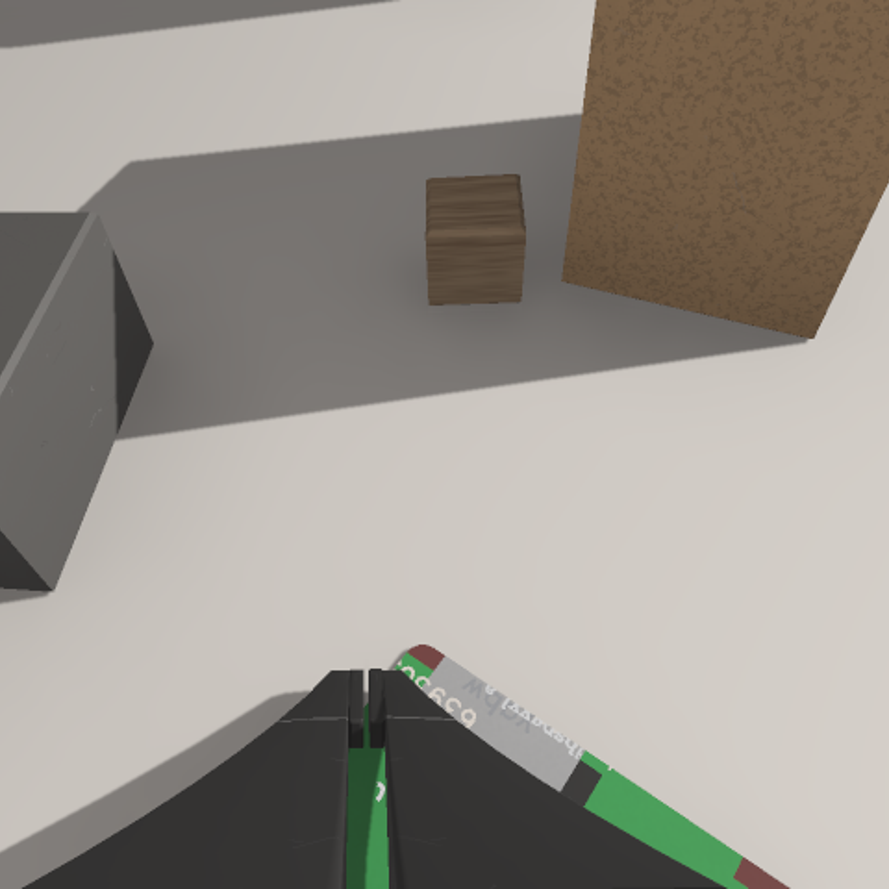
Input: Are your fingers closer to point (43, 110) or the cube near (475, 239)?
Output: It's the cube near (475, 239) that's closer.
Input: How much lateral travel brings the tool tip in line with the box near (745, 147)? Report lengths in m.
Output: Just about 0.070 m to the right.
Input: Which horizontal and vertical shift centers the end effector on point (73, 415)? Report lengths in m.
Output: Adjust 0.055 m to the left and 0.036 m up.
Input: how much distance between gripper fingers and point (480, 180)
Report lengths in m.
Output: I'd put it at 0.113 m.
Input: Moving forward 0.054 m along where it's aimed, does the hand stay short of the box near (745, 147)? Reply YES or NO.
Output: NO
